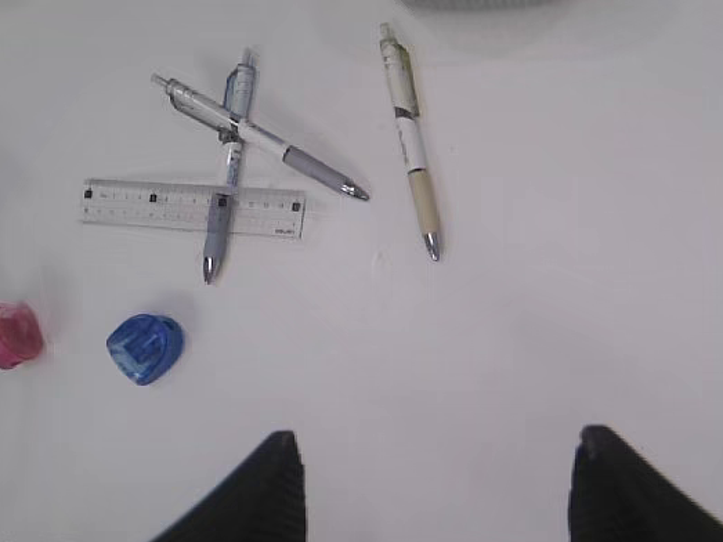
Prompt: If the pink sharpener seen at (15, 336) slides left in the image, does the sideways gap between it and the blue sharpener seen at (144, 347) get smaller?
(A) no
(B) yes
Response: A

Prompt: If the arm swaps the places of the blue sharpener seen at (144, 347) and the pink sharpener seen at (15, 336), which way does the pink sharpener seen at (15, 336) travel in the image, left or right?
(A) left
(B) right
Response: B

